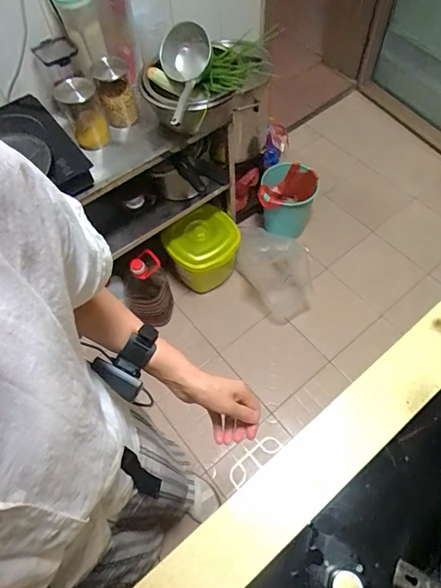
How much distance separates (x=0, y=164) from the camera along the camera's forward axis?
0.236 metres

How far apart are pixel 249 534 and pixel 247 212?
4.327 ft

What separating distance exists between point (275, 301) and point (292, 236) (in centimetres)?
28.6

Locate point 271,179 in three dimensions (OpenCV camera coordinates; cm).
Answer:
(21.5, -48.3, 169.3)

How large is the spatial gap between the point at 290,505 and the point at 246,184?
1.287 meters

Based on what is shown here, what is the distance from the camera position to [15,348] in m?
0.251

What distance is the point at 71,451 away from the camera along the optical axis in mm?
315

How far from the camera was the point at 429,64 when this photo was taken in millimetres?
1753

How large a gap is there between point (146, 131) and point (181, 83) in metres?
0.169

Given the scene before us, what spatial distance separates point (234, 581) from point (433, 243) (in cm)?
174.3

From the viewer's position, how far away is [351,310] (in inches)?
64.32

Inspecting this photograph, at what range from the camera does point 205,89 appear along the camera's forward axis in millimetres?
1063

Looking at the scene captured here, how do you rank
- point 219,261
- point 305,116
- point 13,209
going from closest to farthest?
point 13,209 → point 219,261 → point 305,116

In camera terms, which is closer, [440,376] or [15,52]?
[440,376]

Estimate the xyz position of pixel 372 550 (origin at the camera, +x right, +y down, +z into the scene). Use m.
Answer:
(0.196, 0.331, 0.522)

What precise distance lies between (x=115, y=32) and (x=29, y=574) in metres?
1.210

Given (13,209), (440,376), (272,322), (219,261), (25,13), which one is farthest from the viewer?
(272,322)

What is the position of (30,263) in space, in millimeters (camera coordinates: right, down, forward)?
(-126, -20, 270)

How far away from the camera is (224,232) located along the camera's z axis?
1548mm

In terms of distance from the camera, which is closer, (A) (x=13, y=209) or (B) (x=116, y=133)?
(A) (x=13, y=209)

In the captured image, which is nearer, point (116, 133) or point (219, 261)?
point (116, 133)

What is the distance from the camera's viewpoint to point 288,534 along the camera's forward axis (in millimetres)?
570

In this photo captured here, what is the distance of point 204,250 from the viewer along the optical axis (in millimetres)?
1502
